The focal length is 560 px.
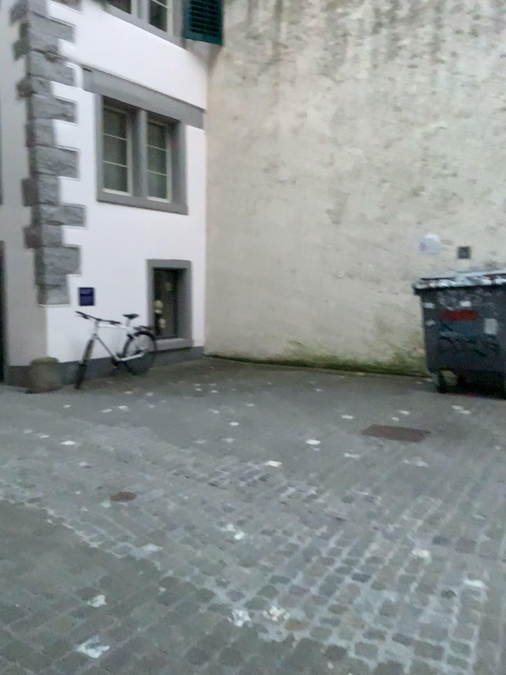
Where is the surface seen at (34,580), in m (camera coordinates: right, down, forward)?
(-1.00, 1.14, 2.57)

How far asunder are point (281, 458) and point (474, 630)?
2323 millimetres

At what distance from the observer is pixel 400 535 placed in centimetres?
307

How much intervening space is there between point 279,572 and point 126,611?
0.74 metres

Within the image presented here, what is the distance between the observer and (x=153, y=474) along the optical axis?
13.6ft

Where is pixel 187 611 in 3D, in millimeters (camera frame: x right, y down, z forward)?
(-268, 1164, 2324)

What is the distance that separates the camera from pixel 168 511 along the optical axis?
11.2 ft

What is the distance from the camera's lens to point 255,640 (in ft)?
7.04

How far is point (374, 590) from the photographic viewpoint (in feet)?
8.24

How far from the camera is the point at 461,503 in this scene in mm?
3469

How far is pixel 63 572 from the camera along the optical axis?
2650 mm

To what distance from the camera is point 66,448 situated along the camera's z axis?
4.88 m

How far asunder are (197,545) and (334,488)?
46.7 inches

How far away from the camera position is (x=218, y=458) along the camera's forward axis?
451 centimetres

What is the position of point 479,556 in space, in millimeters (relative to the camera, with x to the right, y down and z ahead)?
(1150, 1142, 2838)
